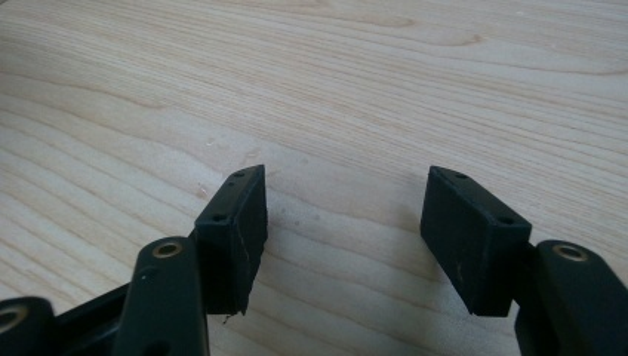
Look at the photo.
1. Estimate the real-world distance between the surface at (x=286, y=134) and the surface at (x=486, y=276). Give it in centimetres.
About 8.7 cm.
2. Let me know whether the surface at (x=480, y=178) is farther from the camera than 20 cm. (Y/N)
N
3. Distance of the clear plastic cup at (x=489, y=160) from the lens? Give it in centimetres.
I can't spot any clear plastic cup.
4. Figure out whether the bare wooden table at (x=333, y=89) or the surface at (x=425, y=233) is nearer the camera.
That would be the surface at (x=425, y=233).
